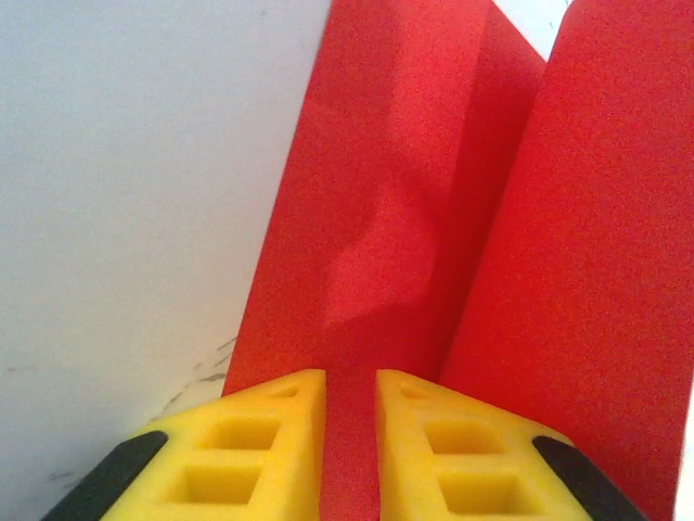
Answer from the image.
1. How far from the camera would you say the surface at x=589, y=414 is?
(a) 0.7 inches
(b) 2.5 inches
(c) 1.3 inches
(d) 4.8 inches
b
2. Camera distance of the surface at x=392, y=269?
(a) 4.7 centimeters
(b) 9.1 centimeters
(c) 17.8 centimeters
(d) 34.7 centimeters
b
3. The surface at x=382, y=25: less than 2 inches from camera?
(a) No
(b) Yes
a
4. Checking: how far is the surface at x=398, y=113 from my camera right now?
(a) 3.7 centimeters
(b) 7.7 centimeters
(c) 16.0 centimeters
b
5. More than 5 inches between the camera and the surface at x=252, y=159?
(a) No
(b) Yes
a
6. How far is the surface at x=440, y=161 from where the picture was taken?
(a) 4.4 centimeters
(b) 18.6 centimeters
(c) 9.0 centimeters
c
